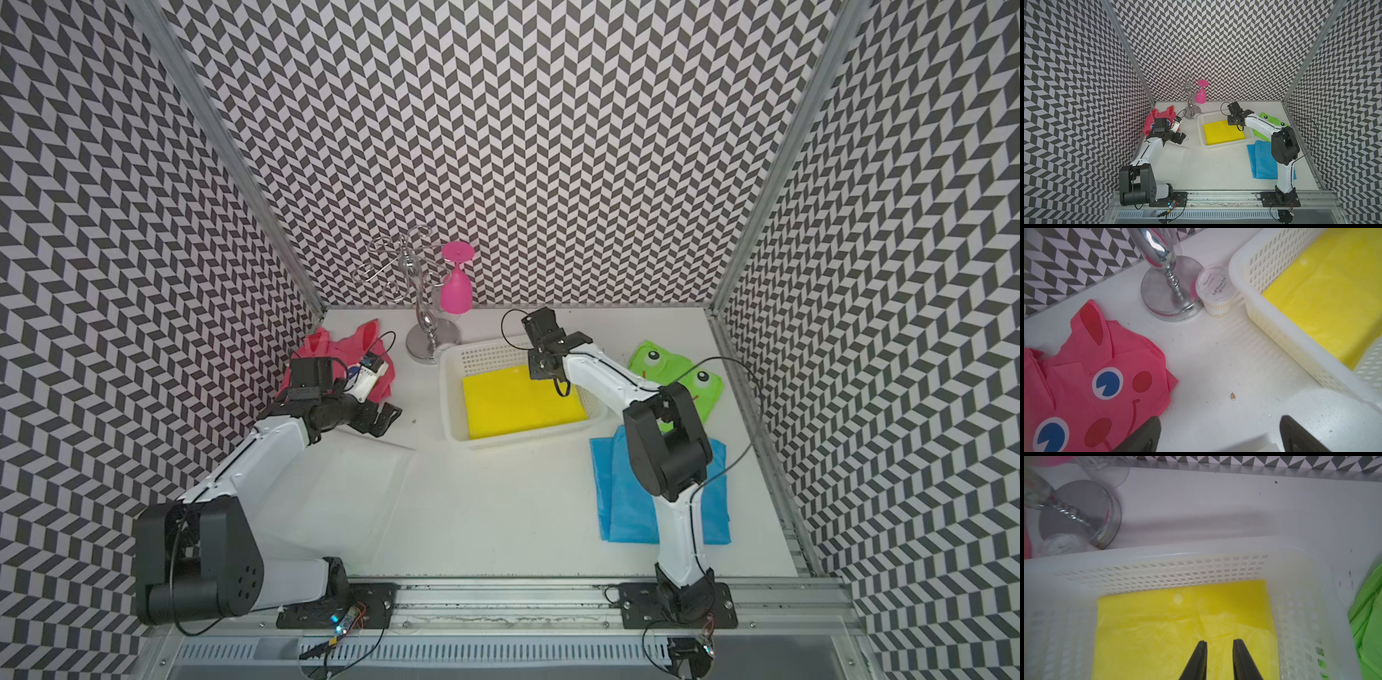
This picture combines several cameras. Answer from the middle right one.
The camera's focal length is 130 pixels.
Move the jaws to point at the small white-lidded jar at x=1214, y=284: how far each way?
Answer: 0.012 m to the right and 0.075 m up to line up with the small white-lidded jar at x=1214, y=284.
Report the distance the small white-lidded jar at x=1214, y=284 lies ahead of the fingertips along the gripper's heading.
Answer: 0.170 m or so.
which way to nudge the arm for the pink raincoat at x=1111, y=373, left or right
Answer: Left, that's it.
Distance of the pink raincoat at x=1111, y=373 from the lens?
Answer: Looks like 0.231 m.
